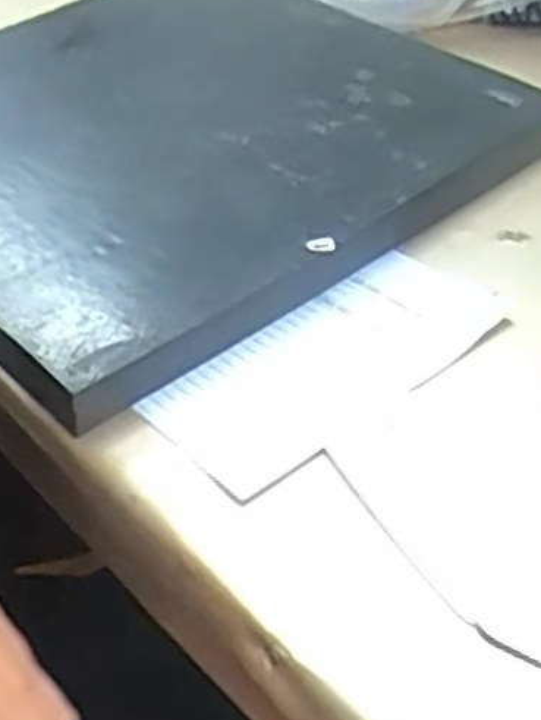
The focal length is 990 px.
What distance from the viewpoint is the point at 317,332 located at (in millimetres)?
425

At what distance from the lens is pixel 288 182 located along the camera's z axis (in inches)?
18.67

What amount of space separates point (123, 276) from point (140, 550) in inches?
5.09

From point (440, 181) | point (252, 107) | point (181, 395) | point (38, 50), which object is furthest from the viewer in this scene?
point (38, 50)

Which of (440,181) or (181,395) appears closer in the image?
(181,395)

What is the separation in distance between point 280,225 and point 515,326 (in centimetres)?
11.1

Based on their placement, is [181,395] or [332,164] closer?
[181,395]

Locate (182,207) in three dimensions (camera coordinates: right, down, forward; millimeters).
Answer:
(-42, -71, 473)

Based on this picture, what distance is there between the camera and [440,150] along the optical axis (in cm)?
48.3

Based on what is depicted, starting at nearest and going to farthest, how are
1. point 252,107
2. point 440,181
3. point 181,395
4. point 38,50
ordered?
point 181,395 → point 440,181 → point 252,107 → point 38,50

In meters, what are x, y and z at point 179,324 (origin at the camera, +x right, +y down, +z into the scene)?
(-0.036, -0.014, 0.396)

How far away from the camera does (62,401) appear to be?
14.96 inches

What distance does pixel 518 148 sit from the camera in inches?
19.67

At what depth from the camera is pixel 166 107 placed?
53.9 centimetres

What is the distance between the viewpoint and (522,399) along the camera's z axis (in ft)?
1.324

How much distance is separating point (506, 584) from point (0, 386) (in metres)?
0.221

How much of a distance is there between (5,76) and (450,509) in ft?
1.190

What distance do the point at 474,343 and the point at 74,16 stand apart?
35.2cm

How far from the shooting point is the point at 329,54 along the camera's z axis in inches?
22.63

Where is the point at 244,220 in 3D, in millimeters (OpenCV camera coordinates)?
(-12, -63, 457)

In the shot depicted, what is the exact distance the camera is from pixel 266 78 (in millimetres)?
554

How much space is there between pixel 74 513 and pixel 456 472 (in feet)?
0.503
